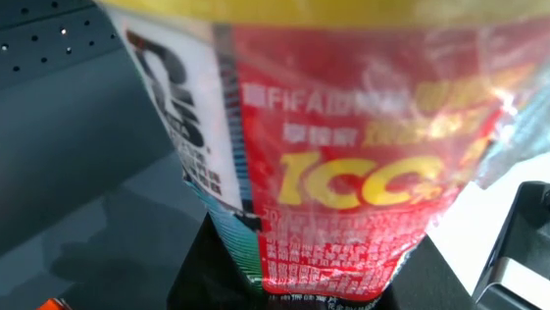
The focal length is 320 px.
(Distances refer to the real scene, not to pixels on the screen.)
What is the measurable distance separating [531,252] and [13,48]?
63.1cm

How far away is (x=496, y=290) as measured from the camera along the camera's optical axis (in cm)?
39.3

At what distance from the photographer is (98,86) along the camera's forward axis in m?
0.328

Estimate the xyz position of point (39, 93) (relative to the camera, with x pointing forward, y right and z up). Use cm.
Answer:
(30.0, -22.1, 5.7)

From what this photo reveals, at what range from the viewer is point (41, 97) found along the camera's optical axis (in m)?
0.299

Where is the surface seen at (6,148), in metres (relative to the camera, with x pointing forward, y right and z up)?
(0.258, -0.217, 0.005)

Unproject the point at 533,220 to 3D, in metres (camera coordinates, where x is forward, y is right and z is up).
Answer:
(0.458, 0.376, -0.095)

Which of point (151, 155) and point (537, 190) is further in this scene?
point (537, 190)

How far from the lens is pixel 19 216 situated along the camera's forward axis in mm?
230

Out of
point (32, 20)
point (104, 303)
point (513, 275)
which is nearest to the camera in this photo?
point (104, 303)

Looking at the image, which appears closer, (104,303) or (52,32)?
(104,303)

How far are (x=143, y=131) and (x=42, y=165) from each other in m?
0.087

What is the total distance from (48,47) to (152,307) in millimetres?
255

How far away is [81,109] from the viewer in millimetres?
304

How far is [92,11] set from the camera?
1.027 ft

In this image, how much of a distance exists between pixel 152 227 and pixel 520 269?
45.1cm

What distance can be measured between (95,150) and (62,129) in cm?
3.7

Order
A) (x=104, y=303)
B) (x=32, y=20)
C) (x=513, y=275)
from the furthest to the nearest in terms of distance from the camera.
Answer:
1. (x=513, y=275)
2. (x=32, y=20)
3. (x=104, y=303)

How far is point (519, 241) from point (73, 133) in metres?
0.556

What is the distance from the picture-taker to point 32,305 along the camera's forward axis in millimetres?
200

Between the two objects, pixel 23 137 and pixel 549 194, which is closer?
pixel 23 137

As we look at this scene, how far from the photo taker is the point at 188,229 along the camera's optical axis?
265mm

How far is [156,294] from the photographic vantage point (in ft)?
0.743
